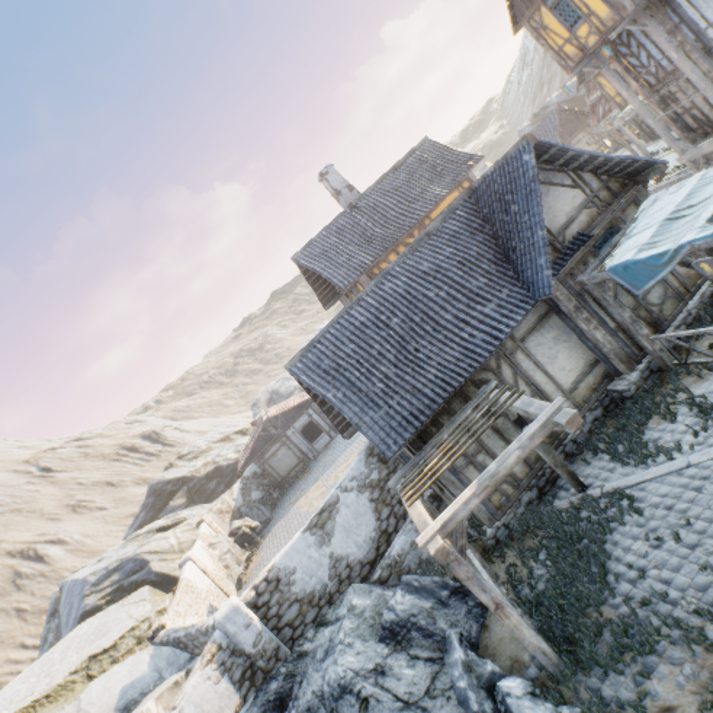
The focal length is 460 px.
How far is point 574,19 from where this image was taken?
58.2ft

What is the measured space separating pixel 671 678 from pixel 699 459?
3.90m

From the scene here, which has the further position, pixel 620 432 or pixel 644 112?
pixel 644 112

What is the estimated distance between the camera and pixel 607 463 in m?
10.7

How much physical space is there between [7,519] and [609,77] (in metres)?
73.7

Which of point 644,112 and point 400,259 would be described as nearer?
point 400,259

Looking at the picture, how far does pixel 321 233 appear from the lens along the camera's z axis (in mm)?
23196

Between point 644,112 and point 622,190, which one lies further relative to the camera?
point 644,112

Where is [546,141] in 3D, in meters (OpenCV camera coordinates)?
(4.59, -5.24, 11.16)

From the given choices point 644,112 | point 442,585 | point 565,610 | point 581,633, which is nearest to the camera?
point 581,633

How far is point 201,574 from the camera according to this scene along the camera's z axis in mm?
21394

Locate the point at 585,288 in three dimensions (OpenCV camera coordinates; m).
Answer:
(5.67, -1.74, 11.71)

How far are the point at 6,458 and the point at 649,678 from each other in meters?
94.0

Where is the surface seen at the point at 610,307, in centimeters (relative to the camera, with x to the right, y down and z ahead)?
(603, -122, 1129)

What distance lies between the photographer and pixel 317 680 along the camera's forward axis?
8936 millimetres

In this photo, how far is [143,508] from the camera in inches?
1658

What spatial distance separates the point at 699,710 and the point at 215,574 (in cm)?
2100

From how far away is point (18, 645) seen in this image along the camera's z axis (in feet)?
136

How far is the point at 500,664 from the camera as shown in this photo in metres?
8.78

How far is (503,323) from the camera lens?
445 inches

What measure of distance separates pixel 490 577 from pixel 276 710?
4775mm

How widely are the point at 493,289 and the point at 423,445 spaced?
4.39 m

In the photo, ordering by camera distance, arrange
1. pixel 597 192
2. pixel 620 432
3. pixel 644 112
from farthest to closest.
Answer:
pixel 644 112
pixel 597 192
pixel 620 432
